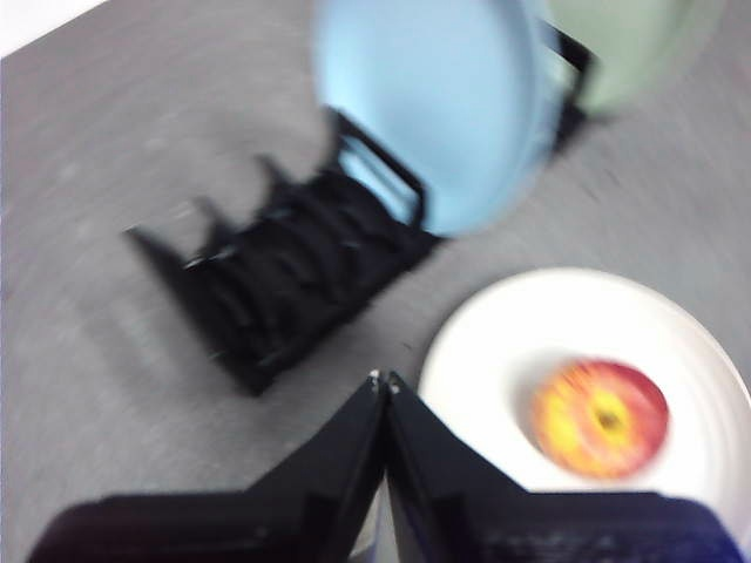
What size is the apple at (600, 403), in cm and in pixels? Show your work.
Real span ≈ 6.2 cm
Edges: (600, 360), (600, 477)
Apparent span = 477 − 360 = 117 px
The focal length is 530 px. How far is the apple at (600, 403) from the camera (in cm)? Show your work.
Distance from the camera = focal length × real span / apparent span = 530 × 6.2 / 117 = 28.1 cm
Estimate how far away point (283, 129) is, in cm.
49.1
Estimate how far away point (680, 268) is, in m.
0.391
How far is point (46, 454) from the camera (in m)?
0.371
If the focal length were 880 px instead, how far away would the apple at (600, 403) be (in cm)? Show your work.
Distance from the camera = focal length × real span / apparent span = 880 × 6.2 / 117 = 46.6 cm
